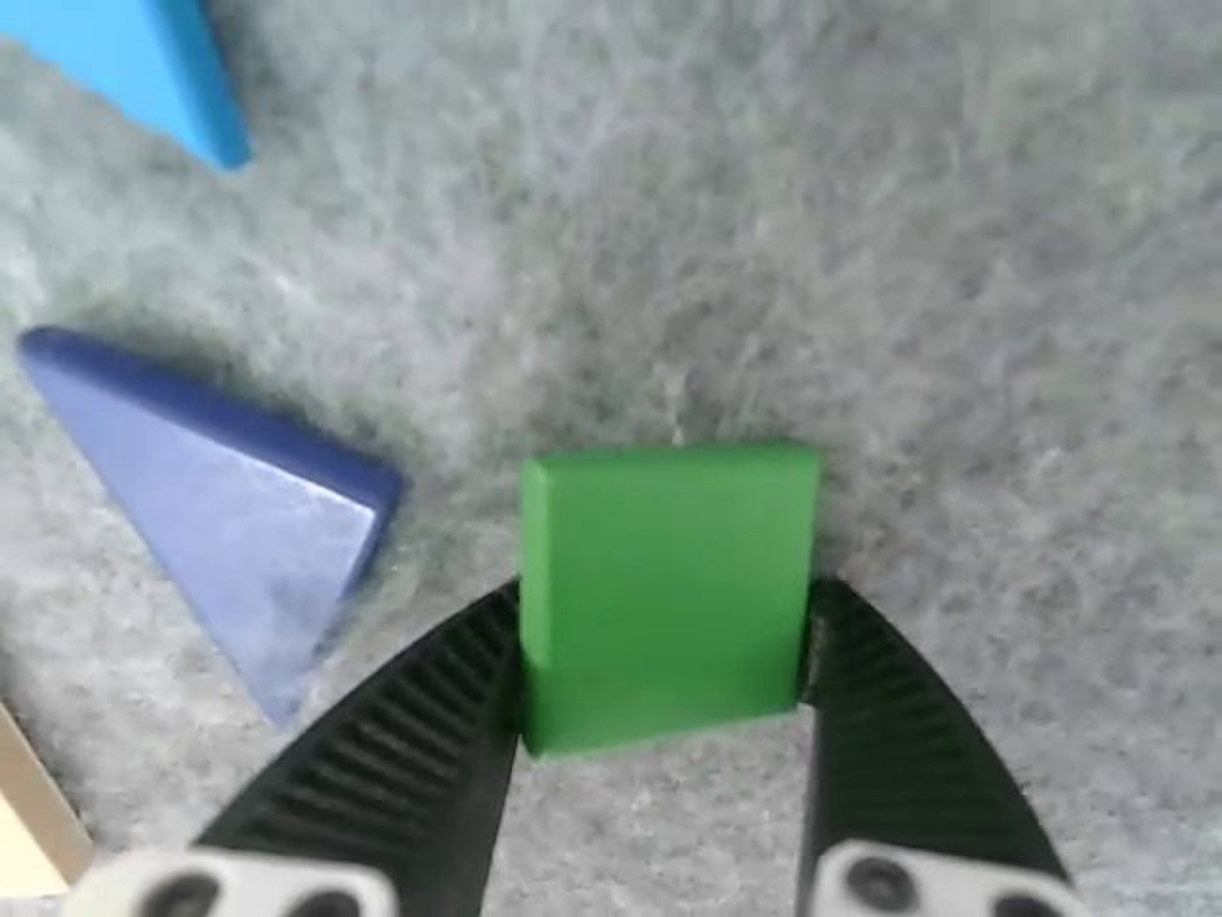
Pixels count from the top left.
Judging by the image, how wide do you think the green square at (669, 554) is, in centimetres? A rough figure will do. Number only.
4
Which has the larger distance to the camera, the dark blue triangle at (256, 511) or the light blue triangle at (142, 52)?
dark blue triangle
How far away does the green square at (669, 554) sit from the point where this was shot, in centimetres? A rough figure will do. Number only.
10
What distance separates the green square at (669, 554) from the light blue triangle at (142, 52), in centimetres? A rough figure will do. Number only.
8
